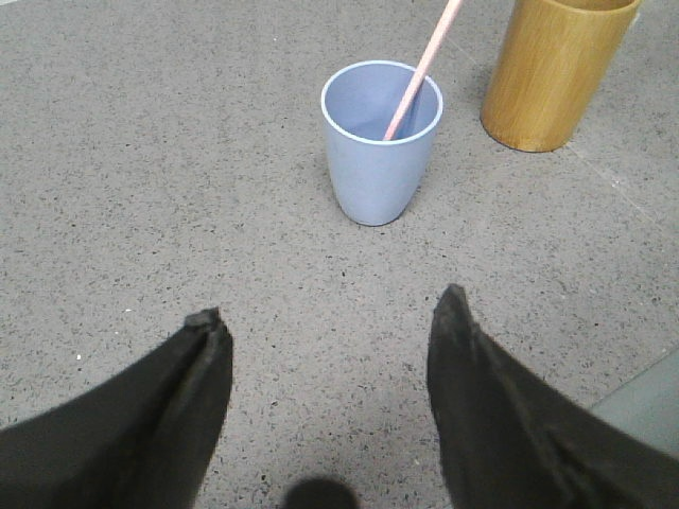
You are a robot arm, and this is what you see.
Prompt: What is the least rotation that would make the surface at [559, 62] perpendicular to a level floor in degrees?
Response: Roughly 1°.

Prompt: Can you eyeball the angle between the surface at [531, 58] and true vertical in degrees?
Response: Roughly 1°.

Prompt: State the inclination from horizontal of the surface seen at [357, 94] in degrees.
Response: Roughly 83°.

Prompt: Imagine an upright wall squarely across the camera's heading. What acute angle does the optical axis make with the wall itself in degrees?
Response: Roughly 32°.

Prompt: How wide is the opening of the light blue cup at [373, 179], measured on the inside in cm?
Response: Roughly 7.2 centimetres.

